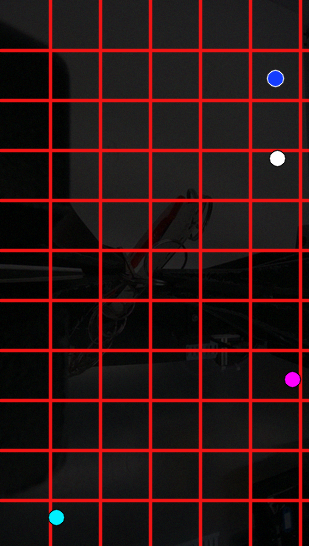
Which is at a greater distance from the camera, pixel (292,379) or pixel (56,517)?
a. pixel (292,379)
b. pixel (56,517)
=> a.
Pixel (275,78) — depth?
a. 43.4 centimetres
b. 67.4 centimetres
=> b.
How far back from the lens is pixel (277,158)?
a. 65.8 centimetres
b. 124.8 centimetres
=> a.
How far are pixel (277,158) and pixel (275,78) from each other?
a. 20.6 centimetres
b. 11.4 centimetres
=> a.
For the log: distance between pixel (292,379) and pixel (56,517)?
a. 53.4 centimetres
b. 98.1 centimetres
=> a.
